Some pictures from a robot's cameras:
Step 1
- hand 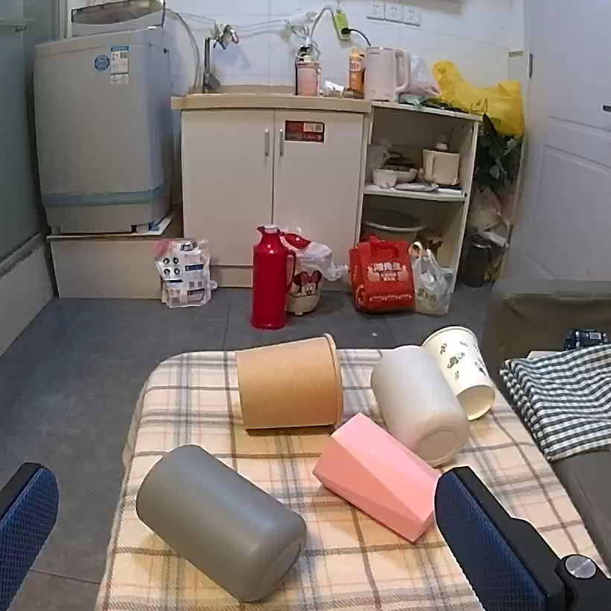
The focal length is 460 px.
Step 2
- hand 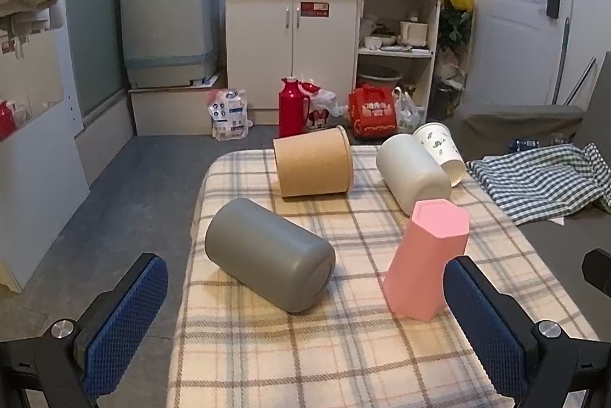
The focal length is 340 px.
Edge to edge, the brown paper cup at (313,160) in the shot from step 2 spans 91 millimetres.
